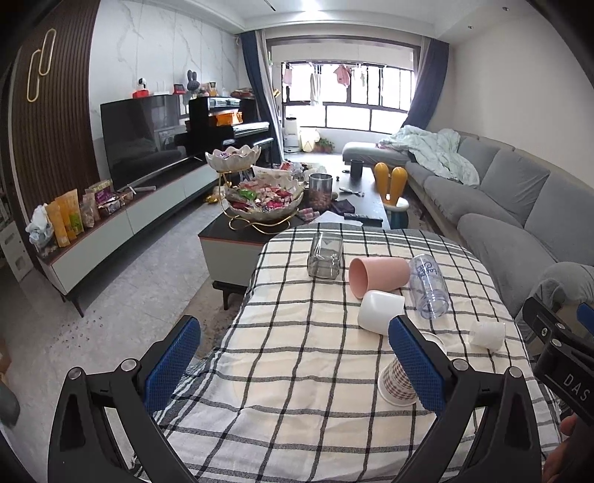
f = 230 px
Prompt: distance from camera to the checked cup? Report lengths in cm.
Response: Roughly 22.6 centimetres.

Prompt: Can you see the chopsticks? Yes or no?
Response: No.

